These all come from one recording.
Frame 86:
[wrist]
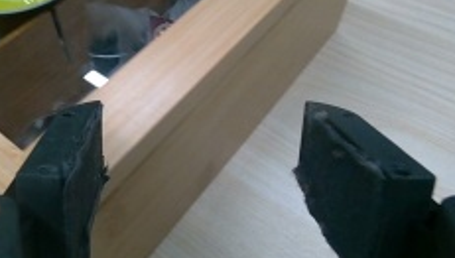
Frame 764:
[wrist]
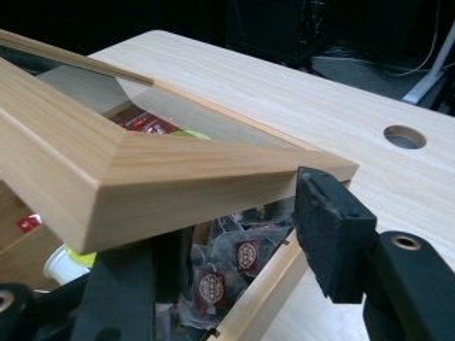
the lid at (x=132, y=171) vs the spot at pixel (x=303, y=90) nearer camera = lid at (x=132, y=171)
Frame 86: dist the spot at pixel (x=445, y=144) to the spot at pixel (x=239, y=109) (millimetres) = 117
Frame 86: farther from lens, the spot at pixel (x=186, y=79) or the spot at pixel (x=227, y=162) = spot at pixel (x=227, y=162)
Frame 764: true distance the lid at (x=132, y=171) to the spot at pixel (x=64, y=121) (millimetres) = 26
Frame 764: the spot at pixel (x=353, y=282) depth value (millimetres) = 73
